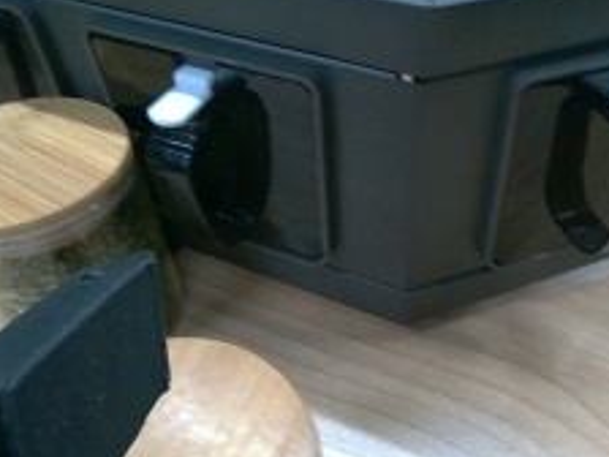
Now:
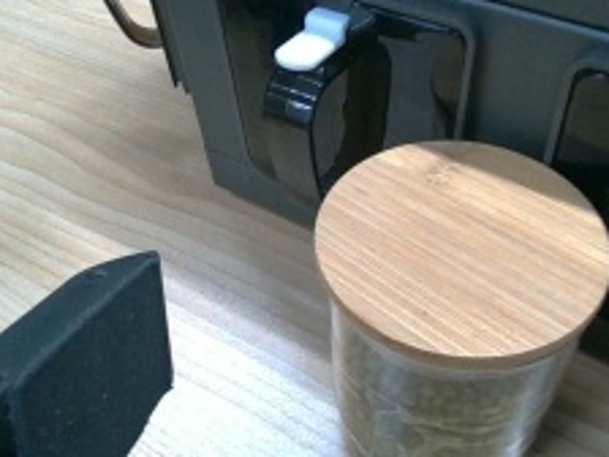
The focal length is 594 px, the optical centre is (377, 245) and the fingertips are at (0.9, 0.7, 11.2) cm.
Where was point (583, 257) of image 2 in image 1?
[96, 163]
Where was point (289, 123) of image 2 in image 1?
out of view
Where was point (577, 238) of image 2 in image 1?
[101, 152]
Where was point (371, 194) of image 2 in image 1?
out of view
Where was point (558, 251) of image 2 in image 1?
[84, 161]
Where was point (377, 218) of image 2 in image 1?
out of view
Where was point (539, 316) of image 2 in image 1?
[44, 202]
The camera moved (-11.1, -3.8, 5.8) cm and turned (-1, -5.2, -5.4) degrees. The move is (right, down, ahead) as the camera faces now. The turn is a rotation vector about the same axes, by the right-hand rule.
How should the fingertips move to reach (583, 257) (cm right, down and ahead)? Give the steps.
Match in image 1: (96, 163)
Lens distortion: small
Without the rotation = (96, 163) rotated by (1, 5.2, 5.4) degrees = (168, 133)
Shift in x = 168 - 583 = -415 px
Pixels from centre = 168 - 377 = -209 px
Depth = (focal length * move right - pixels from centre * move ahead) / shift = (594 * (-11.1) - (-209) * 5.8) / (-415) = (-6593.4 - (-1212.2)) / (-415) = -5381.2 / (-415) = 13.0 cm
Right of the camera = (x - centre x) * depth / focal length = (583 - 377) * 13.0 / 594 = 4.5 cm
Down from the camera = (y - centre y) * depth / focal length = (257 - 245) * 13.0 / 594 = 0.3 cm
Offset = (right, down, depth) - fingertips = (4.5, 0.3, 13.0) - (0.9, 0.7, 11.2) = (3.6, -0.4, 1.8) cm
Between the fingers? no
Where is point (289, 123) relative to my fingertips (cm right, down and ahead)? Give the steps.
Match in image 1: out of view, so can't triangulate
Estimated depth ≈ 15.8 cm
Right of the camera = (x - centre x) * depth / focal length = (289 - 377) * 15.8 / 594 = -2.3 cm
Down from the camera = (y - centre y) * depth / focal length = (123 - 245) * 15.8 / 594 = -3.2 cm
Offset = (right, down, depth) - fingertips = (-2.3, -3.2, 15.8) - (0.9, 0.7, 11.2) = (-3.2, -3.9, 4.6) cm
Between the fingers? no
